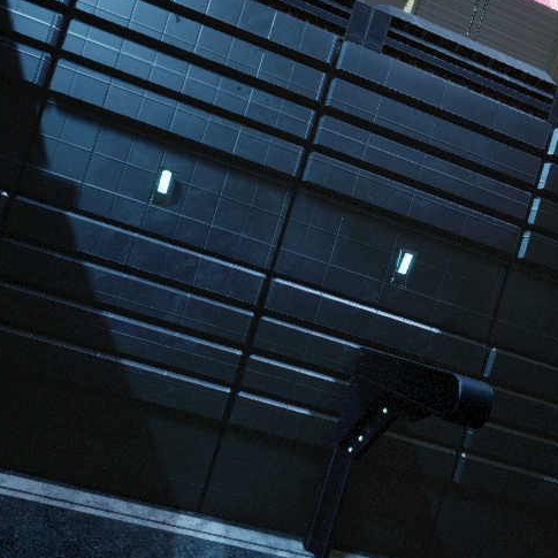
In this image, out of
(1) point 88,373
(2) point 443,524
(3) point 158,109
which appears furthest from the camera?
(2) point 443,524

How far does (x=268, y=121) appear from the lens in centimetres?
896

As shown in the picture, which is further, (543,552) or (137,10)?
(543,552)

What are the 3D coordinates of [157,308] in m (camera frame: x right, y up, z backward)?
(-2.80, -0.70, -8.14)

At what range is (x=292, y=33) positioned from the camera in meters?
9.21

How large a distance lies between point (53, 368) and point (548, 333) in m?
12.4

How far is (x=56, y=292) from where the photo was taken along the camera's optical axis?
7.92 meters

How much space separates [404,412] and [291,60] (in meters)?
8.23

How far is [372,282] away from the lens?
9.46m

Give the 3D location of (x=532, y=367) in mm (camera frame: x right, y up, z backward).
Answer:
(6516, -2347, -9971)

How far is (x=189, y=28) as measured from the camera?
8713 millimetres

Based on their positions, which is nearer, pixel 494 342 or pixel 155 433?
pixel 155 433

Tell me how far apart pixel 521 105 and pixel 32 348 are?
45.5 ft

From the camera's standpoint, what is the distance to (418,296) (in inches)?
381

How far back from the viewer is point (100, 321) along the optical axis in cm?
788

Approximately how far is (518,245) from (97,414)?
11364 millimetres

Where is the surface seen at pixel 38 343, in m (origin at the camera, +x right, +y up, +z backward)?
(-5.28, -1.42, -7.57)

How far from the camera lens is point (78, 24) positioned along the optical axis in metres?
8.22

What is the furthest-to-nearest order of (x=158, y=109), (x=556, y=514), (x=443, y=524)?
(x=556, y=514)
(x=443, y=524)
(x=158, y=109)

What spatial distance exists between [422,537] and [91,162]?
12.3 meters

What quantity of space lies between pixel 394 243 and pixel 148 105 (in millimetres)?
6660

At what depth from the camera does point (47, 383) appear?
7743 millimetres

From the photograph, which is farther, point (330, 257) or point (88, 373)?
point (330, 257)
